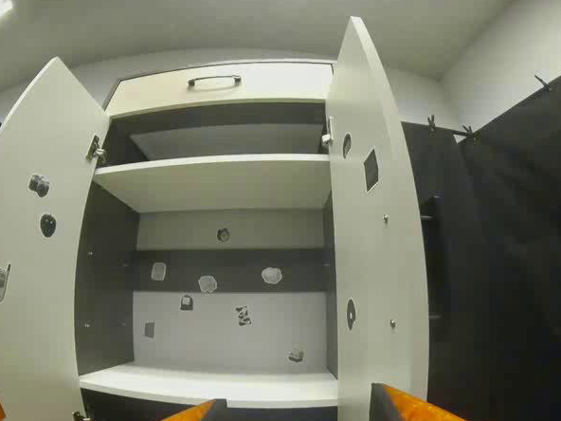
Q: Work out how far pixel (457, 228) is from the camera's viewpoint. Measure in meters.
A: ~0.997m
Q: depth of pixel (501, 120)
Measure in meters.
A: ~0.992m
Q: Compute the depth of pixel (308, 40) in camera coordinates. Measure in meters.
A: ~1.909m
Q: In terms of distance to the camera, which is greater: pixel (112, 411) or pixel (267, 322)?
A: pixel (267, 322)
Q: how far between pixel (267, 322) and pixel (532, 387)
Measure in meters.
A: ~0.978m
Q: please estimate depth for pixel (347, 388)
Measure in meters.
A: ~0.356m
